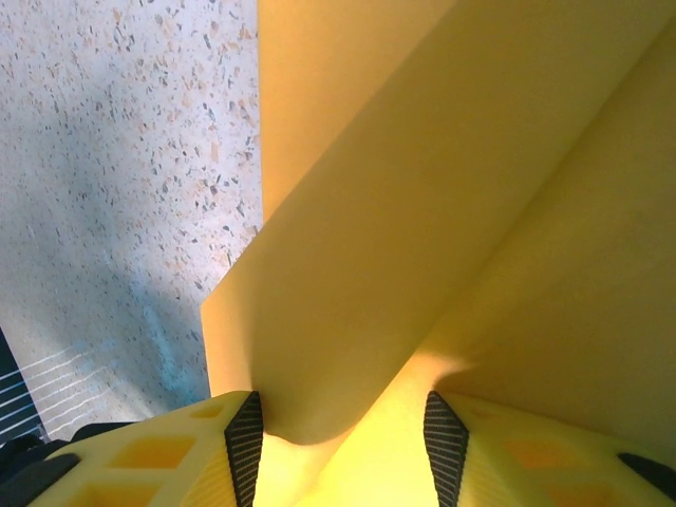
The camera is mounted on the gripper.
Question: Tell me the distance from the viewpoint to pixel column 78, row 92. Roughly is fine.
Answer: 16 cm

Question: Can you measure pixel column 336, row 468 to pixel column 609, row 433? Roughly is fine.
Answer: 7 cm

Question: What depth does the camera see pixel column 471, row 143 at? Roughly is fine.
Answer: 6 cm

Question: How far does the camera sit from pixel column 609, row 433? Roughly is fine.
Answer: 7 cm

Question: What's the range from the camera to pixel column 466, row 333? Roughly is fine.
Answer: 8 cm

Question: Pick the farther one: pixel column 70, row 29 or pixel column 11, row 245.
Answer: pixel column 11, row 245

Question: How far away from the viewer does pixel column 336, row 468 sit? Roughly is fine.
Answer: 11 cm

